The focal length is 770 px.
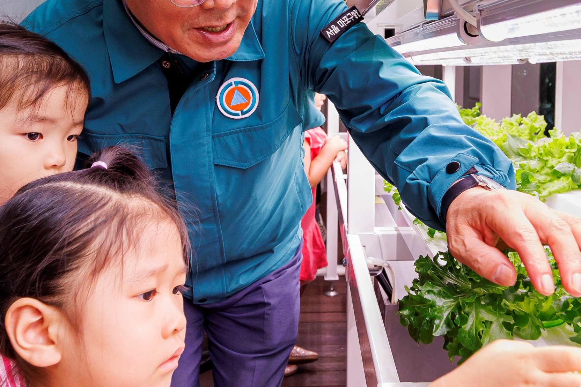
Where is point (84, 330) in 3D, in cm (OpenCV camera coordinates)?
(-28, 19, 116)

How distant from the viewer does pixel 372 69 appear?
5.51 ft

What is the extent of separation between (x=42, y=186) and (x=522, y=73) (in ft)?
16.3

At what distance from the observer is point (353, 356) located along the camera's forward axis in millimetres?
2366

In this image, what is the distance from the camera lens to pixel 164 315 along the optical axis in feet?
3.87

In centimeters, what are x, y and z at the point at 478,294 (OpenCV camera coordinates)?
(35, 19, 140)

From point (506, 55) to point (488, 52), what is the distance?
7 centimetres

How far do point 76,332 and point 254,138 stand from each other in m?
0.85

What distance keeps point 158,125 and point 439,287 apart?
831 mm

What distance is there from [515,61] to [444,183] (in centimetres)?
191

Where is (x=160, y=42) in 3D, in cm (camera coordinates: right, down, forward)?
(-29, -35, 187)

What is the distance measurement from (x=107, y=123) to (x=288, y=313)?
74cm

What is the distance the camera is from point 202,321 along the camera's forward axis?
2.19 metres

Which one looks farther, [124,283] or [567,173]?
[567,173]

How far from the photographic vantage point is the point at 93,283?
3.81ft

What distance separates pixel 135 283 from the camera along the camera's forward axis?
1.17 metres

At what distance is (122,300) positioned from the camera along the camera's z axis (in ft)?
3.80

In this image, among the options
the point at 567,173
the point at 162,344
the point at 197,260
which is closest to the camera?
the point at 162,344

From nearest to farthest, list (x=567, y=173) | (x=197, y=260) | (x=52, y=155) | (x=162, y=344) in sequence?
(x=162, y=344) < (x=52, y=155) < (x=197, y=260) < (x=567, y=173)

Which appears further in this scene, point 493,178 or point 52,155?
point 52,155

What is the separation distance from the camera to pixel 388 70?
5.43 ft

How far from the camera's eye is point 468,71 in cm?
720
